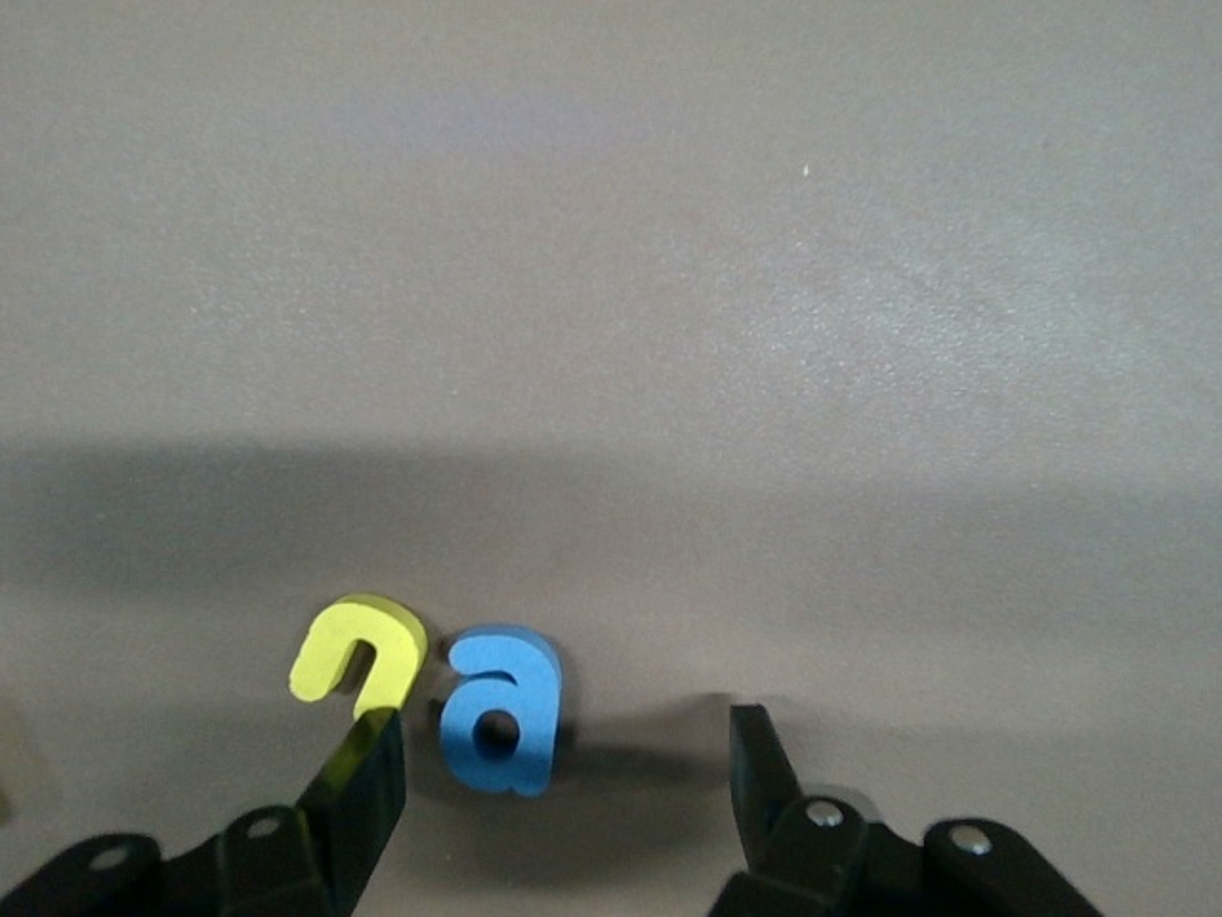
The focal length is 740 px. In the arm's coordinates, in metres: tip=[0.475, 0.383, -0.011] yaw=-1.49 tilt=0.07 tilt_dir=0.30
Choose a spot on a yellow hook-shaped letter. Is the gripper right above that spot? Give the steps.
Yellow hook-shaped letter: at (390, 633)
Spot straight below the gripper: (566, 730)
Gap right in the picture ~ -0.035 m
Gap up in the picture ~ 0.026 m
Picture right, in the arm's axes = (cos(yaw), sin(yaw)) = (cos(-1.49), sin(-1.49)) = (0.081, -0.997)
Picture up, in the arm's axes = (-sin(yaw), cos(yaw)) = (0.997, 0.081)
Move = gap right * picture right + gap up * picture up = -0.035 * (0.081, -0.997) + 0.026 * (0.997, 0.081) = (0.023, 0.037) m
Goal = tip + move = (0.475, 0.383) + (0.023, 0.037) = (0.498, 0.420) m
Distance to move = sqrt(0.023**2 + 0.037**2) = 0.044 m
Lined up (within 0.02 m)? 0.044 >= 0.02, so no
